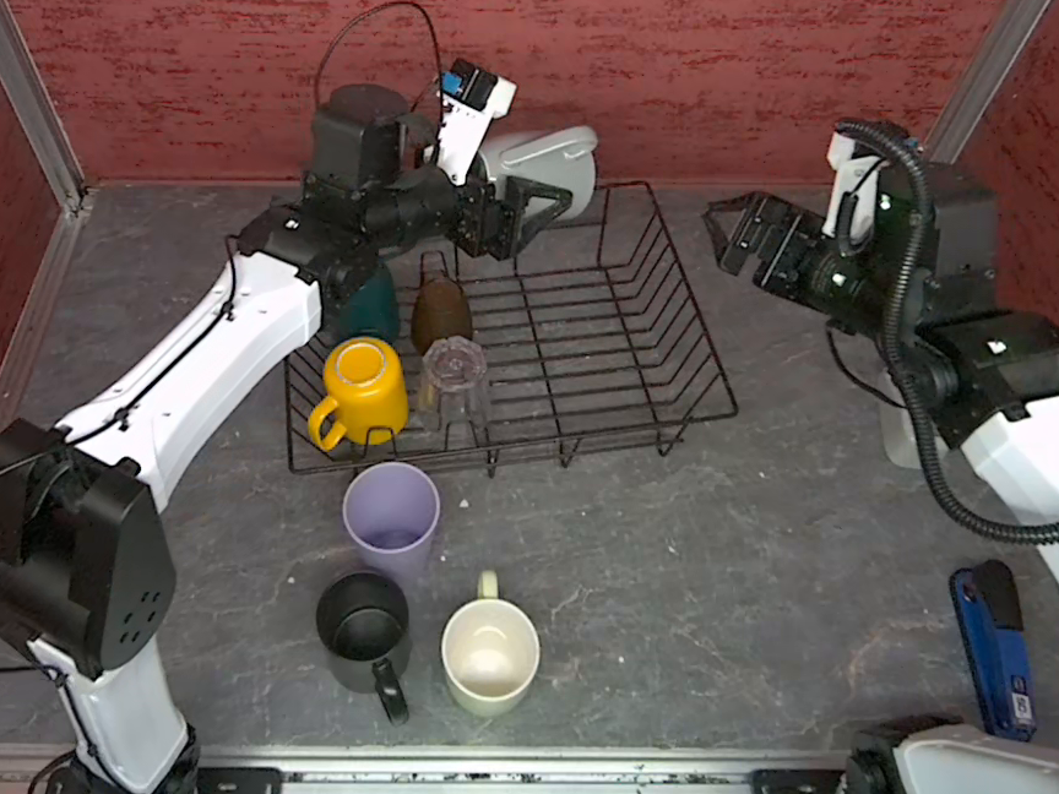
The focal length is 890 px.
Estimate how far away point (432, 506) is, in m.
0.808
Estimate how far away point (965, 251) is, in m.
0.537
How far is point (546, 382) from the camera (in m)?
1.018
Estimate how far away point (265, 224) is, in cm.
62.1
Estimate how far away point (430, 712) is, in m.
0.812
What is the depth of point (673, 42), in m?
1.086
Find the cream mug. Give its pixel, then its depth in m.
(492, 650), 0.827 m
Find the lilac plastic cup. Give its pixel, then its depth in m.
(392, 507), 0.832 m
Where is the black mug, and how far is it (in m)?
(363, 621), 0.842 m
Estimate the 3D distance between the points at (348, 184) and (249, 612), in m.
0.477
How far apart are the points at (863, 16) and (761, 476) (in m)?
0.560
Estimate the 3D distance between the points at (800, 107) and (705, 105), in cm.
12.7
